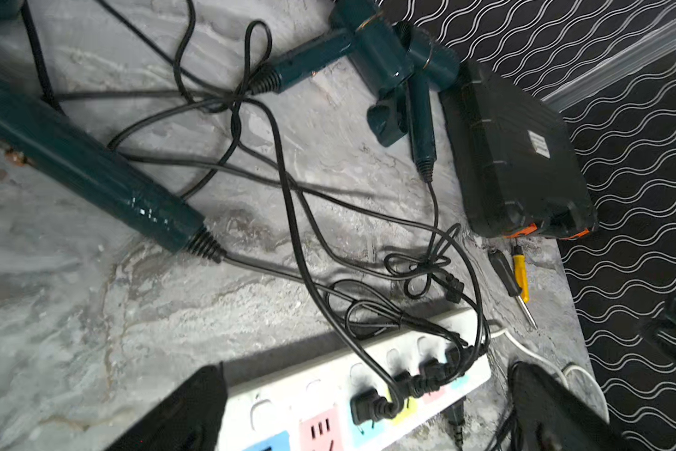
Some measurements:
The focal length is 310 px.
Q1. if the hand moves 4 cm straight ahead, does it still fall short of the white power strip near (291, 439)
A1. Yep

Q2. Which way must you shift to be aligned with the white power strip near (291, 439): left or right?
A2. left

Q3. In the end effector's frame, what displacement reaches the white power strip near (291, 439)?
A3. 5.7 cm to the left, 14.8 cm down and 6.4 cm forward

